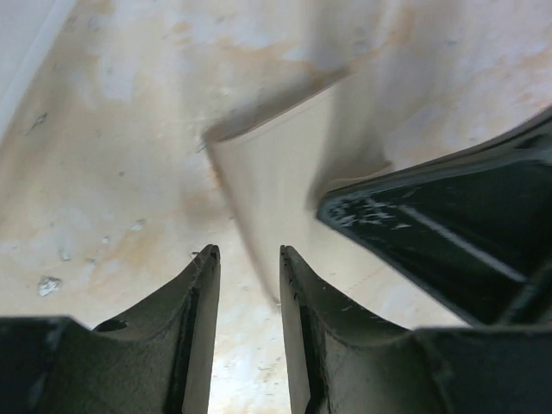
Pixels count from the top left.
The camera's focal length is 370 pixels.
In the real scene, the spot at 86,53 and the spot at 463,346 are separated by 6 inches, point to point.
Measured in 3D, the distance from the spot at 349,335 to the spot at 402,105 is 6 inches.
Along the camera's viewing axis, the spot at 202,28 is 6 inches out.
In this image, the depth of the spot at 537,135 is roughly 5 inches.
The camera sees the spot at 349,335 at a depth of 3 inches.
